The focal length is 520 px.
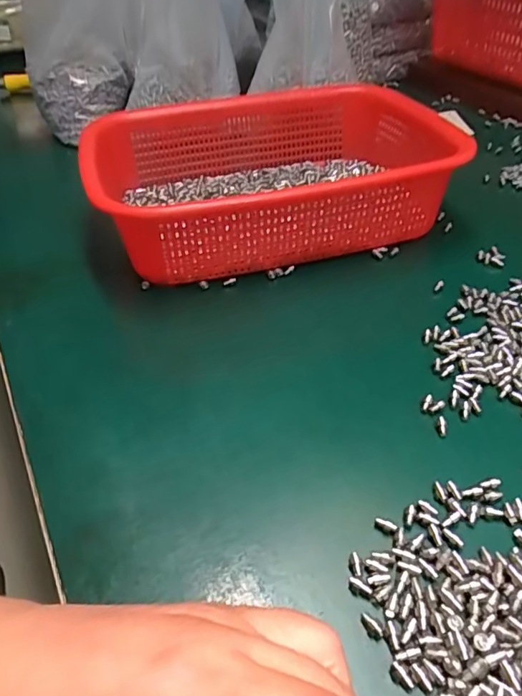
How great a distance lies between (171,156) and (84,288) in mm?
174

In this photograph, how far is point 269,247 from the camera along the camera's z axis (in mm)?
378

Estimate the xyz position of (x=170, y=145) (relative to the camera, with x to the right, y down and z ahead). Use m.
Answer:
(-0.085, -0.190, 0.488)

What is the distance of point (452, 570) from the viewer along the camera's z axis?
21.8cm

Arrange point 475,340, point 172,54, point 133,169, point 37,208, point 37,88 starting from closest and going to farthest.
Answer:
point 475,340 < point 133,169 < point 172,54 < point 37,88 < point 37,208

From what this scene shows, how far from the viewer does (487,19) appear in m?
0.59

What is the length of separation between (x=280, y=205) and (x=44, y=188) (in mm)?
555

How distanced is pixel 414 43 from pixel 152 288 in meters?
0.59

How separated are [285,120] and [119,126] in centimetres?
15.6

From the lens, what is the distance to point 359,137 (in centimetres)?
52.6

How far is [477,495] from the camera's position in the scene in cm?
24.5

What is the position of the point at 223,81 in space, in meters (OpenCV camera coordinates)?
(-0.041, -0.287, 0.560)

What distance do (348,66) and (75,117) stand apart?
12.39 inches

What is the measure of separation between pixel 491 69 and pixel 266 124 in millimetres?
314

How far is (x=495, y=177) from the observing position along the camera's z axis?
504mm

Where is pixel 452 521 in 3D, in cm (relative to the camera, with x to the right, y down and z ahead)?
(8.6, 7.8, 23.6)

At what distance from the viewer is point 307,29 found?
47.9 centimetres

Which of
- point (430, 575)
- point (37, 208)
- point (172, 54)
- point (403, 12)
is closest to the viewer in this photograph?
point (430, 575)

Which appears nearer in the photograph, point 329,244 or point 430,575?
point 430,575

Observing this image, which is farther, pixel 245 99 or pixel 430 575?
pixel 245 99

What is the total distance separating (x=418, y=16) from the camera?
70.1 cm

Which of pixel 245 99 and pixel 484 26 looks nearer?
pixel 245 99

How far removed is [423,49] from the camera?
0.74m
